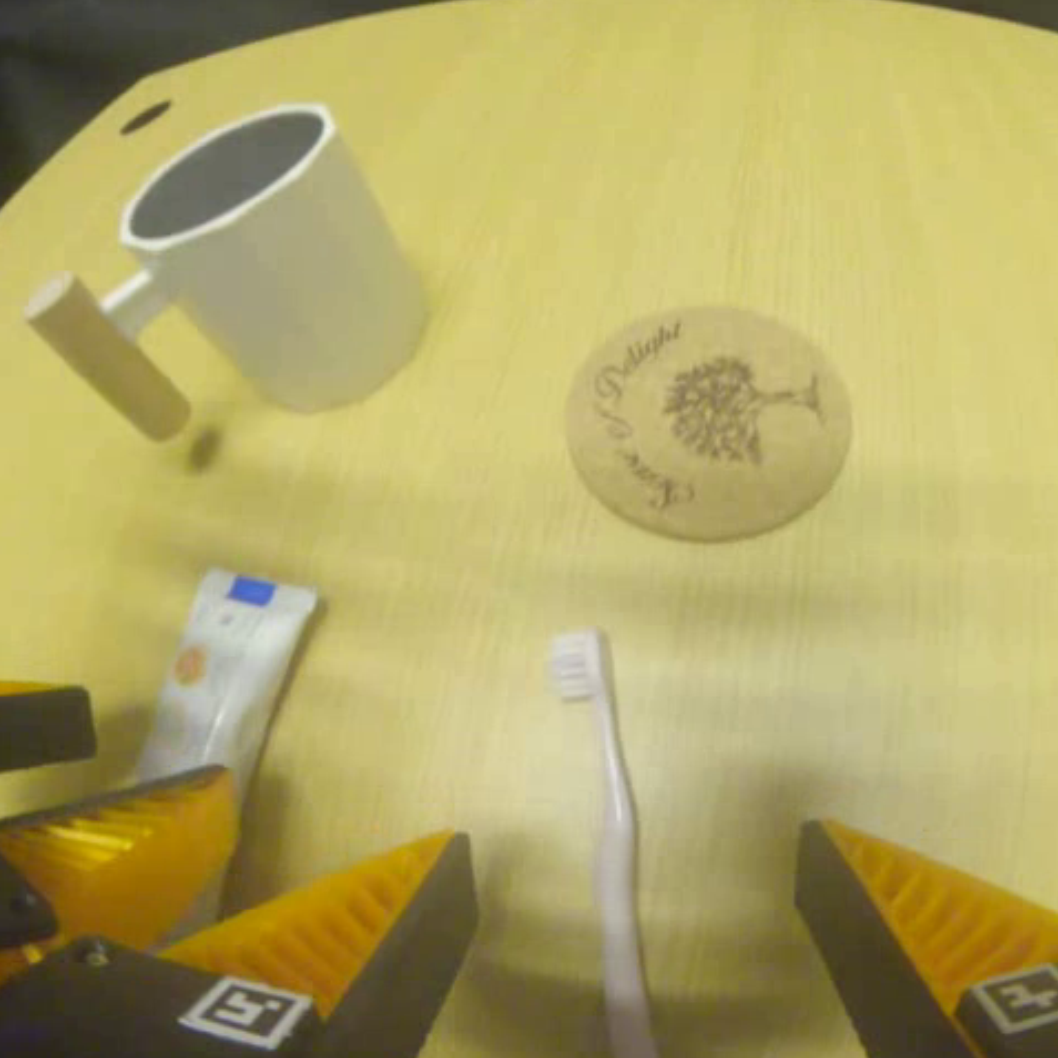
Versus the toothbrush at (577, 648), is the cup at (251, 227) further right or further left in the image? -> left
To reach the toothpaste at (251, 615), which vertical direction in the picture must the cup at (251, 227) travel? -> down
Toward the round cork coaster at (706, 409) in the image: is the cup at (251, 227) moved up or down? -> down
